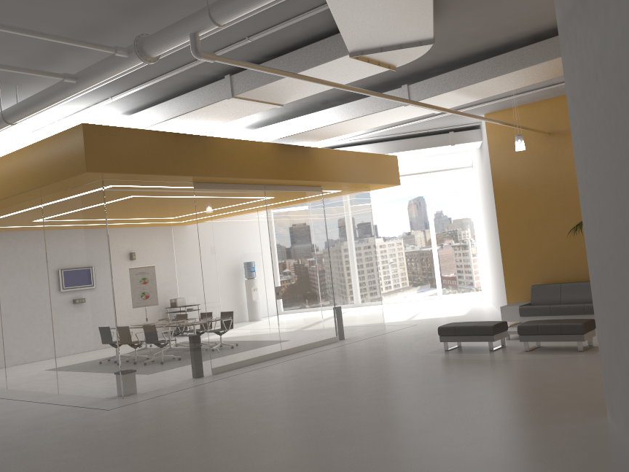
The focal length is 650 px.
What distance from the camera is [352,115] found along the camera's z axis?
10.9 meters

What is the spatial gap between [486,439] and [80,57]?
635cm

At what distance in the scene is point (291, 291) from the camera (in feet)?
41.6

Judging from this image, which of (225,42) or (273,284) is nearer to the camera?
(225,42)

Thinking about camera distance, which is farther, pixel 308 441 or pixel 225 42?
pixel 225 42

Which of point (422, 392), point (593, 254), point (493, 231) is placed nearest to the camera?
point (593, 254)

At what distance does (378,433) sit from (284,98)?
16.8 feet

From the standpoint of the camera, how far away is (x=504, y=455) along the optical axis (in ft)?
16.9

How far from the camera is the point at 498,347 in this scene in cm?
1036

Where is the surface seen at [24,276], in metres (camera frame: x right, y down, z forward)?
(-5.09, 0.72, 11.49)

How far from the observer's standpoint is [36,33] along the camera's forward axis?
5997 millimetres

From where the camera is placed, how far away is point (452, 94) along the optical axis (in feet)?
32.3

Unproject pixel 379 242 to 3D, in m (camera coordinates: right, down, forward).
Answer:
(2.26, 0.23, 22.42)

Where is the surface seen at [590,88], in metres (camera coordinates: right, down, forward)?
(2.21, -1.18, 5.13)

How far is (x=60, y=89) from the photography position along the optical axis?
7.64m

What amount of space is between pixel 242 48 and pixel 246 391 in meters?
4.66

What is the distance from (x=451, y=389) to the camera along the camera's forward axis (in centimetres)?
773

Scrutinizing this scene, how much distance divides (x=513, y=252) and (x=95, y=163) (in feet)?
28.6

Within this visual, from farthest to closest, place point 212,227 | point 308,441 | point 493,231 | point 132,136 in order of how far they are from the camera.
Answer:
point 493,231 > point 212,227 > point 132,136 > point 308,441

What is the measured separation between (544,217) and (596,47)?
29.0ft

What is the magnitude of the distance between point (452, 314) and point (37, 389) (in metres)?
9.74

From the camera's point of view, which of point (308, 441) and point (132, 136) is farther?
point (132, 136)

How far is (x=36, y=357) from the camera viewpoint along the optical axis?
11.3 m
